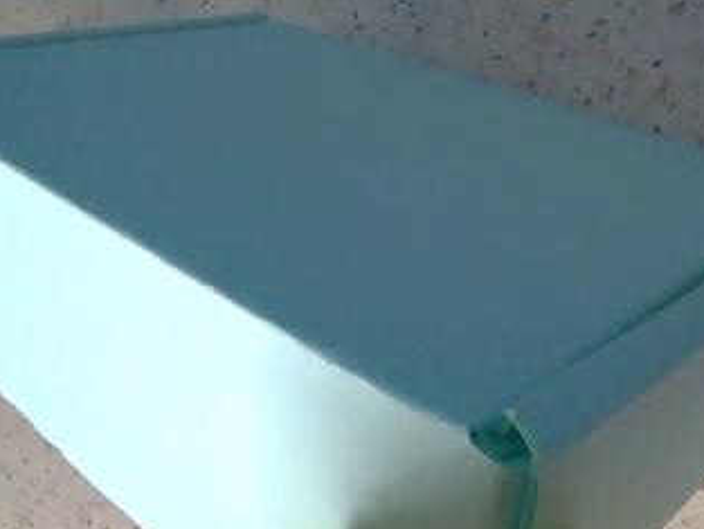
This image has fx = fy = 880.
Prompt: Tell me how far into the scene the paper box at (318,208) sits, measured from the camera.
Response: In camera coordinates, the paper box at (318,208) has a depth of 12.1 cm.

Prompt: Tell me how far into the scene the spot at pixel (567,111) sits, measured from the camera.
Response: In camera coordinates, the spot at pixel (567,111) has a depth of 17.6 cm.

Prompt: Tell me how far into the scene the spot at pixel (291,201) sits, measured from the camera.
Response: In camera coordinates, the spot at pixel (291,201) has a depth of 12.2 cm.

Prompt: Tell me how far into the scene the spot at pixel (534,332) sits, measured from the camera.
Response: In camera coordinates, the spot at pixel (534,332) has a depth of 9.5 cm.

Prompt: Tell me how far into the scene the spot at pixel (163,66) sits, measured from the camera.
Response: In camera coordinates, the spot at pixel (163,66) has a depth of 17.7 cm.

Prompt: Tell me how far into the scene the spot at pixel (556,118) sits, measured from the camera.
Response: In camera coordinates, the spot at pixel (556,118) has a depth of 16.9 cm.

